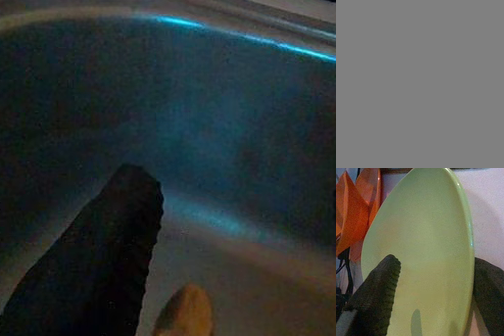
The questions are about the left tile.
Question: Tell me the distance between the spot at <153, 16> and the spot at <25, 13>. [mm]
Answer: About 76 mm.

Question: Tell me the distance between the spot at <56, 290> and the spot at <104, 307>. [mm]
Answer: About 8 mm.

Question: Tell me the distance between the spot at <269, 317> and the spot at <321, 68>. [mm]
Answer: About 183 mm.

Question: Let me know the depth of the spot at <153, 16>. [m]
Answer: I'd say 0.265 m.

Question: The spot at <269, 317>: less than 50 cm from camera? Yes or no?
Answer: Yes.

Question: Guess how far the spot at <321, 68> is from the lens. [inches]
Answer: Maybe 9.5 in.

